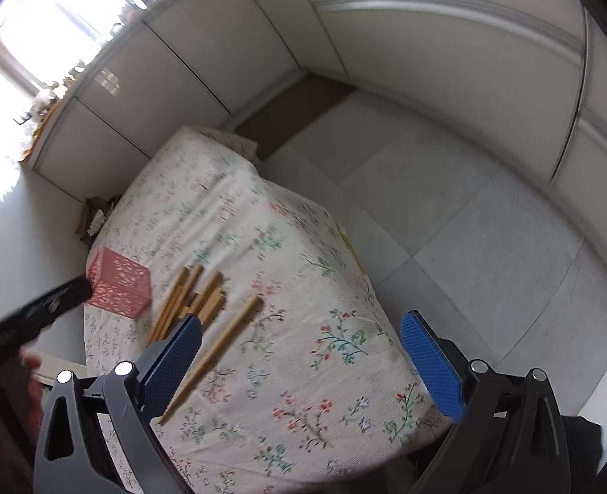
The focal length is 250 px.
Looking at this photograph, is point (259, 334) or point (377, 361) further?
point (259, 334)

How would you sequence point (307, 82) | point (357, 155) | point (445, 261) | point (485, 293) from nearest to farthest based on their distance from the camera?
point (485, 293), point (445, 261), point (357, 155), point (307, 82)

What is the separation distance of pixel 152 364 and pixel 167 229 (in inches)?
15.32

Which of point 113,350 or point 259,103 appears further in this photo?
point 259,103

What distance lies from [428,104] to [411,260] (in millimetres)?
438

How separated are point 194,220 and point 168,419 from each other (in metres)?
0.30

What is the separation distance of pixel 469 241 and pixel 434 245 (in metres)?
0.08

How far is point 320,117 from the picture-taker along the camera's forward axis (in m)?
0.83

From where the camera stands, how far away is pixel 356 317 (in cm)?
18.3

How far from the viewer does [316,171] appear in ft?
2.35

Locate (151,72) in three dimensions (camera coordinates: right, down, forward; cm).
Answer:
(-59.6, -68.7, 65.2)

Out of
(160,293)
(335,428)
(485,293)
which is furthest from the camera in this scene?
(485,293)

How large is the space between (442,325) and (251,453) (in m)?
0.40

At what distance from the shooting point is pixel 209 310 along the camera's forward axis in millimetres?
258

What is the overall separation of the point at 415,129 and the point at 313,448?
750 millimetres

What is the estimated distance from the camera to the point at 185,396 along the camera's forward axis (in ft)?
0.75

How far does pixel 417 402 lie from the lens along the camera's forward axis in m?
0.13

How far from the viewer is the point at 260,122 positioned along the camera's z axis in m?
1.02

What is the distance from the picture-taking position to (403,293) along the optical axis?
0.47 metres

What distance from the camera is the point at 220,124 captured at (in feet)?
3.21

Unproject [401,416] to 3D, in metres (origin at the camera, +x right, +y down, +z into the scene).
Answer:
(0.068, 0.118, 0.133)

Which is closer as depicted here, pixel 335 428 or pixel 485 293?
pixel 335 428

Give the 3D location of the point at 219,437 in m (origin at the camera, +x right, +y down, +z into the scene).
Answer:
(-0.086, 0.195, 0.188)
